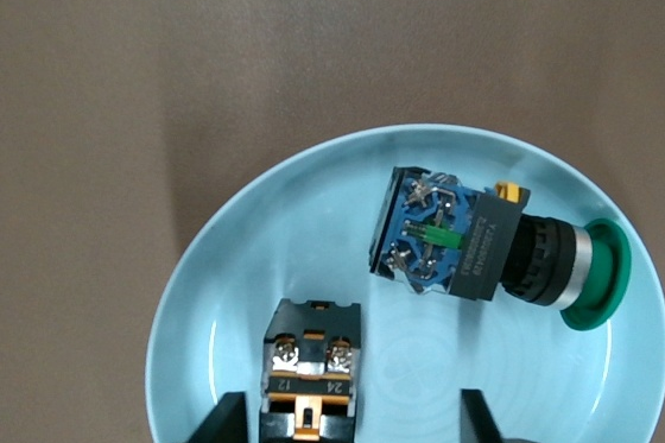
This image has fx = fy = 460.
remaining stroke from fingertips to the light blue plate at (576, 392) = 2.3 cm.
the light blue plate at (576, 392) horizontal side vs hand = Right.
